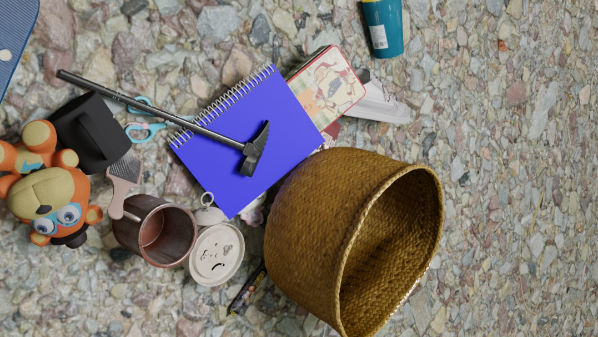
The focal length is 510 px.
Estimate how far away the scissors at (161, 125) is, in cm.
79.5
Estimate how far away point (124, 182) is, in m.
0.695
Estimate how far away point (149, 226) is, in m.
0.683
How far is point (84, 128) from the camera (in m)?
0.636
